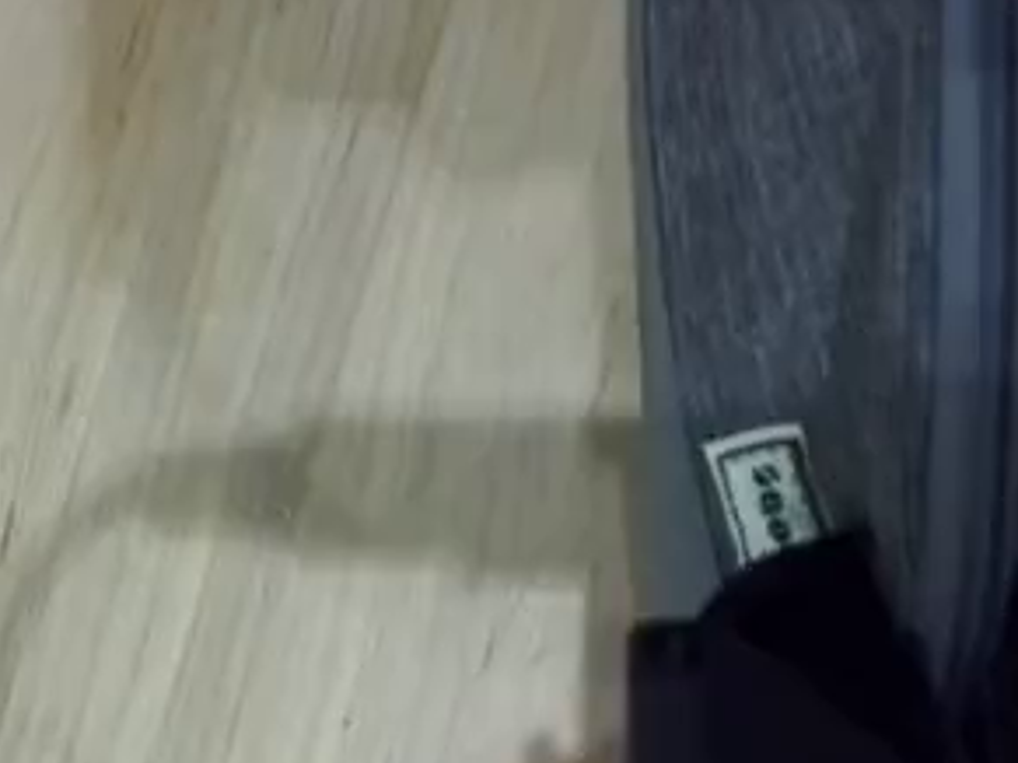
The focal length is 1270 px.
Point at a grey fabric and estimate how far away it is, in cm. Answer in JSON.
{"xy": [802, 201], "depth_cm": 20.9}
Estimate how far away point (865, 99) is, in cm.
19.5
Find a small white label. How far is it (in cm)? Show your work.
Position in the image: (757, 463)
Opposite edges: (723, 504), (810, 478)
Size in pixels = √((810 − 723)² + (504 − 478)²) = 91 px
Physical size ≈ 1.6 cm
Distance = focal length × physical size / size in pixels = 1270 × 1.6 / 91 = 22.3 cm
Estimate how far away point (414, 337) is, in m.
0.260
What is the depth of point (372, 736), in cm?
25.4
